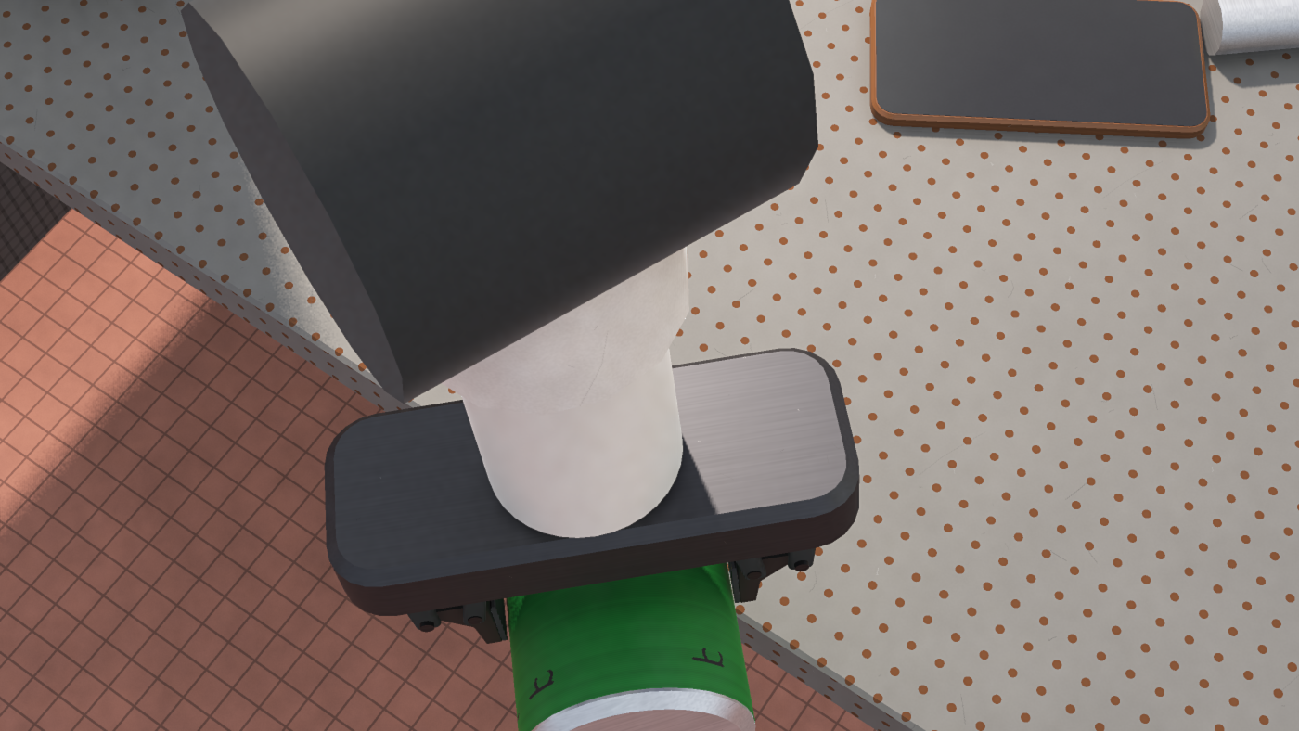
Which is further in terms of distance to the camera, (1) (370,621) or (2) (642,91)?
(1) (370,621)

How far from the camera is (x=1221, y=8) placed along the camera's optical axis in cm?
74.9

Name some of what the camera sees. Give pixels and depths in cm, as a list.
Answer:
- phone (1040,66): 75.8 cm

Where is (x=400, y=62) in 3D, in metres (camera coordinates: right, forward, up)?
(-0.047, 0.329, 0.057)

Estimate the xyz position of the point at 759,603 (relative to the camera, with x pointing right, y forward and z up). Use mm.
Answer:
(42, 657, -90)

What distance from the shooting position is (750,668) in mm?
1366

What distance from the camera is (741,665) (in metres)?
0.545

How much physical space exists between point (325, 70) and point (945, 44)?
1.587ft

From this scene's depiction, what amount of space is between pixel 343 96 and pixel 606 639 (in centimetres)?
24.3

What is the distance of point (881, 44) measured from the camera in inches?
30.04

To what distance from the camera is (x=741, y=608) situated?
0.656 m

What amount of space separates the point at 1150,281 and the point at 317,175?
479 mm

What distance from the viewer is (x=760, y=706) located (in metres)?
1.353

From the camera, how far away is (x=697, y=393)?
0.509 metres

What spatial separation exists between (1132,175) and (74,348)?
40.47 inches

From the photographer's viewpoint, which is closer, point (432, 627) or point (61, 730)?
point (432, 627)

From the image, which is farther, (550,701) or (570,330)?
(550,701)

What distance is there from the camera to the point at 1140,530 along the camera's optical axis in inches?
26.40
